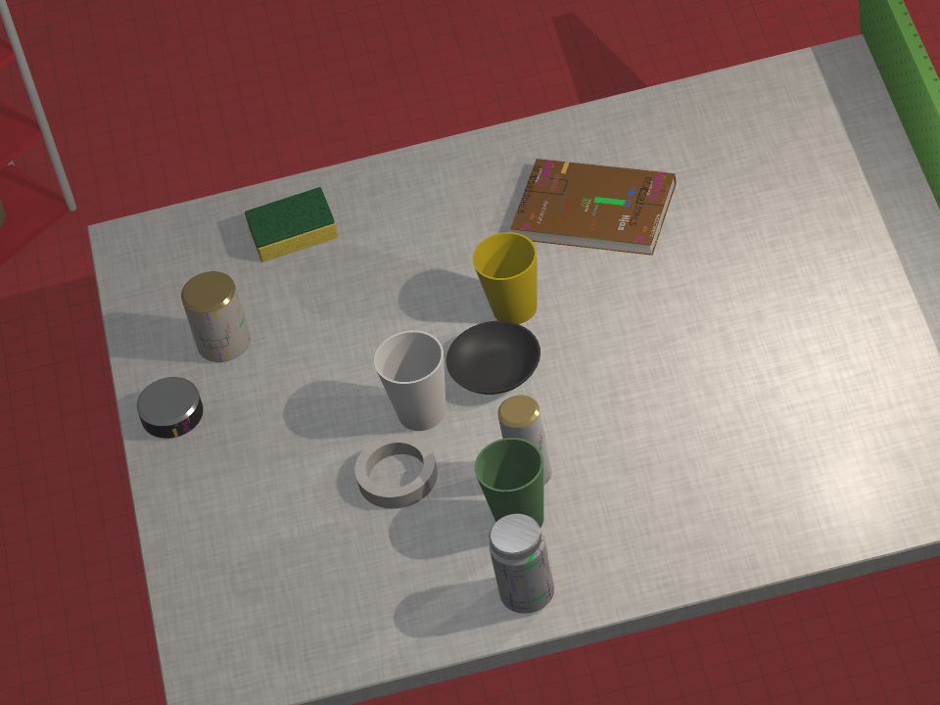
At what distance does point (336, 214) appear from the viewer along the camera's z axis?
14.097ft

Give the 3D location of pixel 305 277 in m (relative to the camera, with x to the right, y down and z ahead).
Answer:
(-0.228, -0.104, 4.225)

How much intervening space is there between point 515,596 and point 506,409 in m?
0.242

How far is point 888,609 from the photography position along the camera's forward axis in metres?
4.524

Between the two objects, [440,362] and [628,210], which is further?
[628,210]

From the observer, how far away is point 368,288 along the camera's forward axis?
13.762 ft

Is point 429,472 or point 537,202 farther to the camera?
point 537,202

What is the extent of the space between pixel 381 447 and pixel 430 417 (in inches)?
3.03

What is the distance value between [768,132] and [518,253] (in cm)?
43.5

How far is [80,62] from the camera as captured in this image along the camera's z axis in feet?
18.308

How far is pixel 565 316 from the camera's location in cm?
410.8

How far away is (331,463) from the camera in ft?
13.114

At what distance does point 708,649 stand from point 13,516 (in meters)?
1.158

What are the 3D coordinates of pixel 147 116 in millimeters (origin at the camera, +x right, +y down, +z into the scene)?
(-577, -423, 5460)

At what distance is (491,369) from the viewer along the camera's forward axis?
13.319 feet

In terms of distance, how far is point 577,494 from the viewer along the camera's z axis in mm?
3904

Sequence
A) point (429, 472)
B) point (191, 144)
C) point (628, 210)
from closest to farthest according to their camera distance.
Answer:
1. point (429, 472)
2. point (628, 210)
3. point (191, 144)
